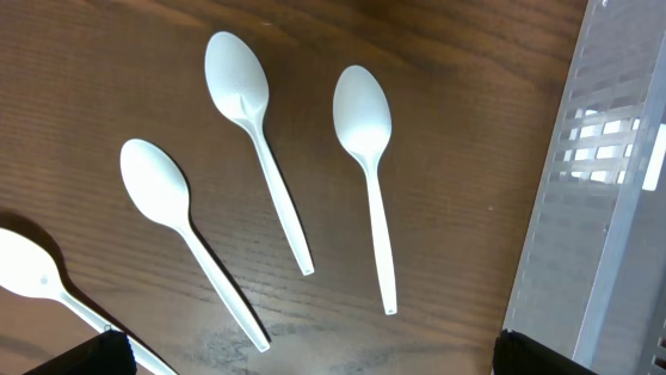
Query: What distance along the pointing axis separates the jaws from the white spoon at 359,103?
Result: 7 inches
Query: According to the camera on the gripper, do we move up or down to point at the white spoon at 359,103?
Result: up
